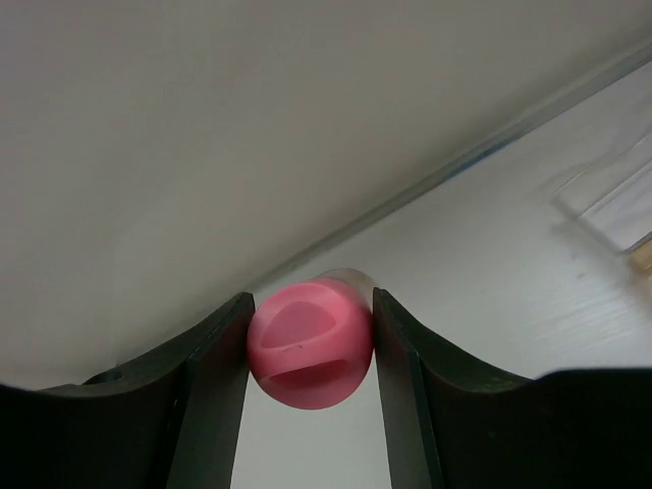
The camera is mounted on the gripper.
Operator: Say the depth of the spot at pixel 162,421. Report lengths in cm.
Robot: approximately 6.5 centimeters
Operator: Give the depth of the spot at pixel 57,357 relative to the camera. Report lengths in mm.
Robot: approximately 711 millimeters
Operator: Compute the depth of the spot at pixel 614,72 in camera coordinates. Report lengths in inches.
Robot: approximately 16.5 inches
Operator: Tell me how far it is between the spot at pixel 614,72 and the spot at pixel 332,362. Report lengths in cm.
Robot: approximately 48.0 centimeters
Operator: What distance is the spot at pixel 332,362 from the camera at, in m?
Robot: approximately 0.116 meters
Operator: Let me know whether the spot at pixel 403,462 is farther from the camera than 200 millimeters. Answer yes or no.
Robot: no
